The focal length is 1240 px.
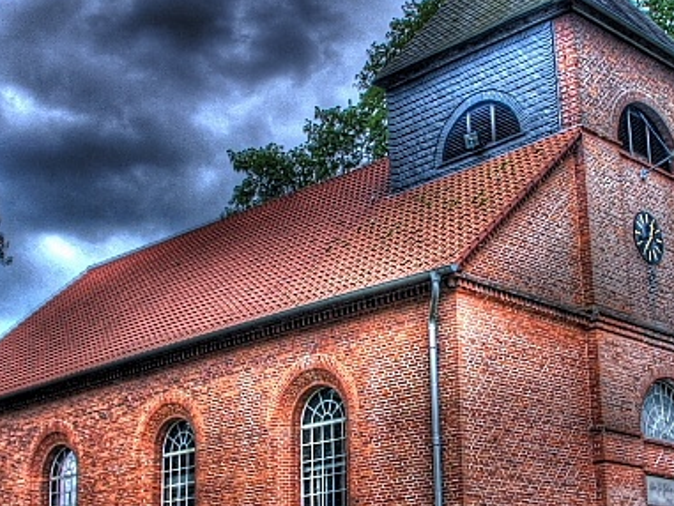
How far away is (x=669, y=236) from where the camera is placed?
21343mm

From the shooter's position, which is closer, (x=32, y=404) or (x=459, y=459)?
(x=459, y=459)

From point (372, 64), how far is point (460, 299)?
48.3 ft

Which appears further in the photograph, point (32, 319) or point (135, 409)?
point (32, 319)

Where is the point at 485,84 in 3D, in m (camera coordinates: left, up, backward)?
(-2.63, 2.96, -21.68)

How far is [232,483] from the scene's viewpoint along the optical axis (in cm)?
1960

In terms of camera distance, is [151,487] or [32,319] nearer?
[151,487]

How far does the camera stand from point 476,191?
19721 mm

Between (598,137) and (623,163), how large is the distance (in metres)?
0.75

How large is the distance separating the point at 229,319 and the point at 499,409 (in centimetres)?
545

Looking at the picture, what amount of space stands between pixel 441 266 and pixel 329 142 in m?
14.3

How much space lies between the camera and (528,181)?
19.1 m

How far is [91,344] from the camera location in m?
24.2

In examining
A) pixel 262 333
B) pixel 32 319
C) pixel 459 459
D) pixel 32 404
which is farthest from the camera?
pixel 32 319

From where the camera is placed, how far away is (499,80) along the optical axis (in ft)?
70.4

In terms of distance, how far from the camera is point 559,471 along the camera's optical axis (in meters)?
17.7

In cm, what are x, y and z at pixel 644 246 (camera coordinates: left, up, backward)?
(-519, 10, -2055)

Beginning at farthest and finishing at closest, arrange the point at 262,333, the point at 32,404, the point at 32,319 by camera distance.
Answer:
the point at 32,319 > the point at 32,404 > the point at 262,333

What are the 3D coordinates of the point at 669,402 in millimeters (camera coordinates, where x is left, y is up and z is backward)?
(-5542, -2488, -20235)

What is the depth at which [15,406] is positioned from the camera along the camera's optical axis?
24.5m

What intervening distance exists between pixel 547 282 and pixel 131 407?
7.84 meters

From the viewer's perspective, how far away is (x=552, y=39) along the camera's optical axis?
20709mm

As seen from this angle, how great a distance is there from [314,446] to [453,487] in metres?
3.12
